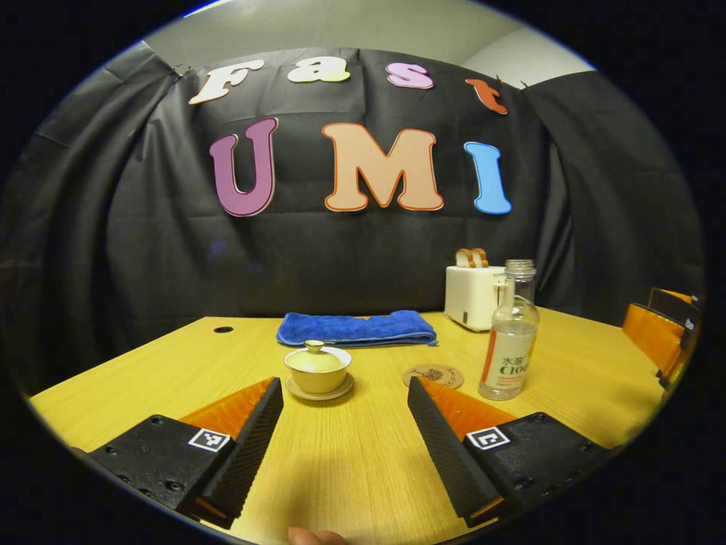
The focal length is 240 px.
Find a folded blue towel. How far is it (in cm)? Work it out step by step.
Location: (357, 328)
Edge pixels: (277, 330), (432, 327)
Apparent span = sqrt((432 - 277)**2 + (330 - 327)**2) = 155 px
Physical span ~ 30.8 cm
Distance from the camera = focal length * physical span / apparent span = 240 * 30.8 / 155 = 47.7 cm
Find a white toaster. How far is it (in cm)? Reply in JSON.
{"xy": [471, 293], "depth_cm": 47.1}
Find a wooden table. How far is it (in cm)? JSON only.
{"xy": [178, 378], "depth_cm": 28.1}
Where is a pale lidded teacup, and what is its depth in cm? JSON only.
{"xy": [318, 369], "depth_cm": 25.0}
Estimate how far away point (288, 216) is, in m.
0.615
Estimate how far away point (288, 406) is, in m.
0.247
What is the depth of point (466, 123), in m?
0.579
